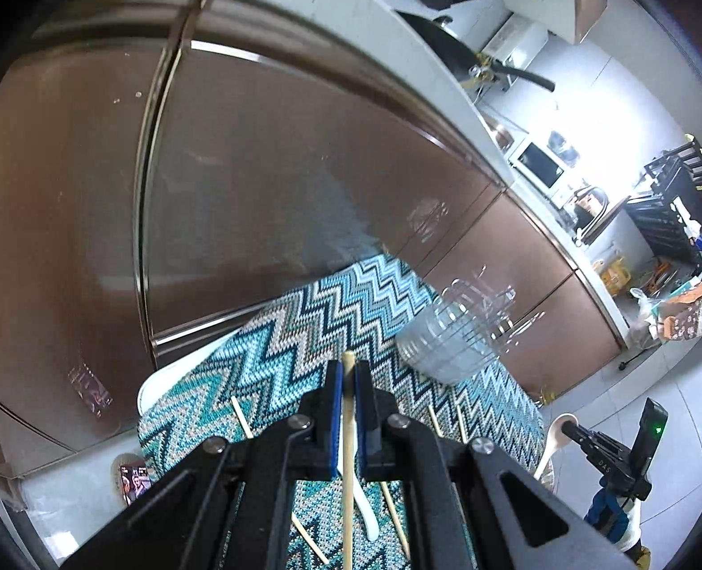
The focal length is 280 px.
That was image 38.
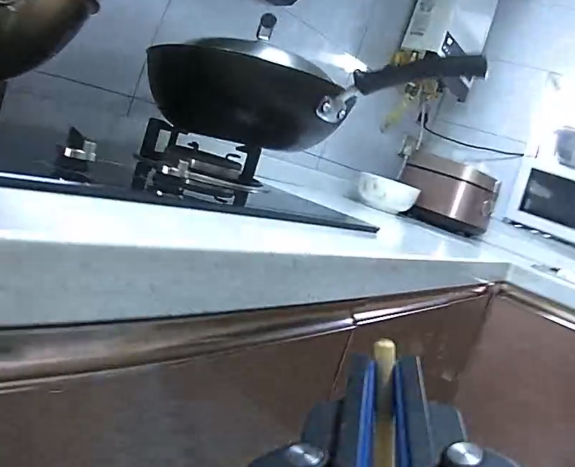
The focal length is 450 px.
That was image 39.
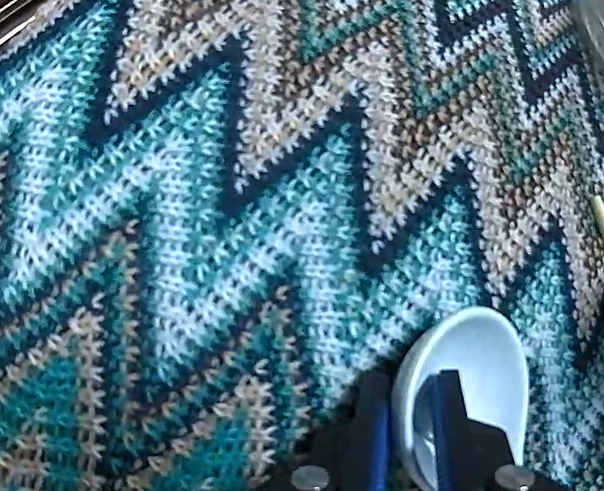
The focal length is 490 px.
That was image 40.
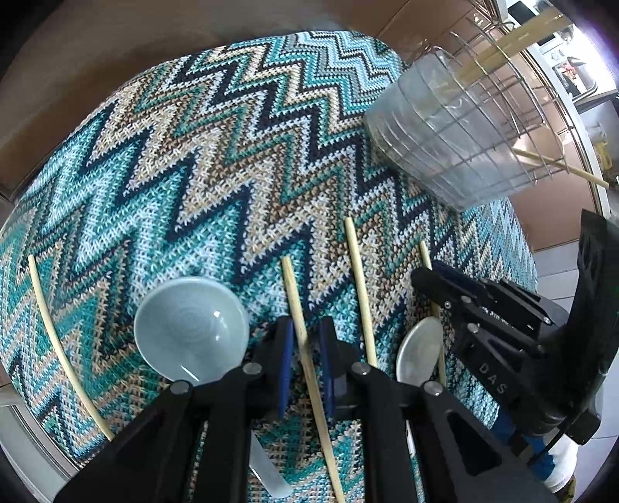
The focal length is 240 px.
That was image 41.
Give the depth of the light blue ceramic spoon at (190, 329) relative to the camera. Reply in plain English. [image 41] Approximately 8.8 centimetres.
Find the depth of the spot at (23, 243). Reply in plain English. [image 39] Close to 17.8 centimetres.
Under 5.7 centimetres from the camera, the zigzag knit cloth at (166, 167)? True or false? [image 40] false
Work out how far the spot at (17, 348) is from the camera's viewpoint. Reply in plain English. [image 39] Around 19.0 centimetres.
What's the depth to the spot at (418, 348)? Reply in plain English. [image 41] 13.7 centimetres or so.
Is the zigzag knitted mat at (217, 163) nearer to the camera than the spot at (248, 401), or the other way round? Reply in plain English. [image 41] The spot at (248, 401) is nearer.
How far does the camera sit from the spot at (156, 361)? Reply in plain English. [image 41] The depth is 8.0 centimetres.
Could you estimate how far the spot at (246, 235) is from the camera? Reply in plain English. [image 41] 12.1 centimetres.
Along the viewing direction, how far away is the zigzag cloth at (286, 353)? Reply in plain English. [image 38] The camera is 30.5 centimetres from the zigzag cloth at (286, 353).
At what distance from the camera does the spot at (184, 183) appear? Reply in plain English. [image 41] It's roughly 11.2 centimetres from the lens.
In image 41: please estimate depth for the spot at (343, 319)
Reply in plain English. Somewhere near 13.4 centimetres.
